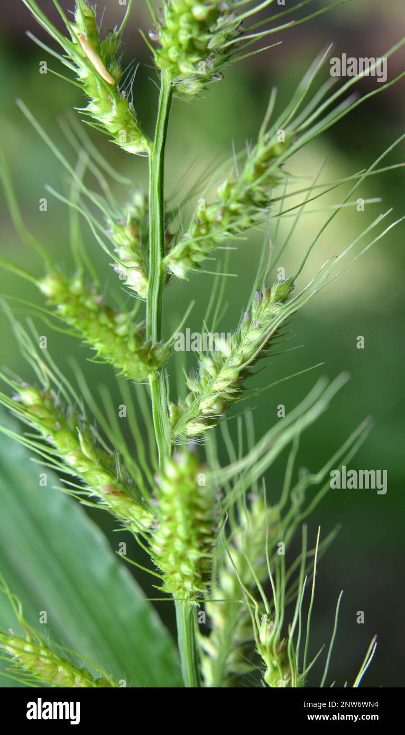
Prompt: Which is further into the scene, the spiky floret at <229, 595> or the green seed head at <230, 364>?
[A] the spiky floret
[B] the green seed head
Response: [A] the spiky floret

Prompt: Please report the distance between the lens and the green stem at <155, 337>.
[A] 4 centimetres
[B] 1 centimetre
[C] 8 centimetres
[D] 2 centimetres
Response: [C] 8 centimetres

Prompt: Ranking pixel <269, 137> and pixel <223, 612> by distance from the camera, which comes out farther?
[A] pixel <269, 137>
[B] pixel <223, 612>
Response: [B] pixel <223, 612>

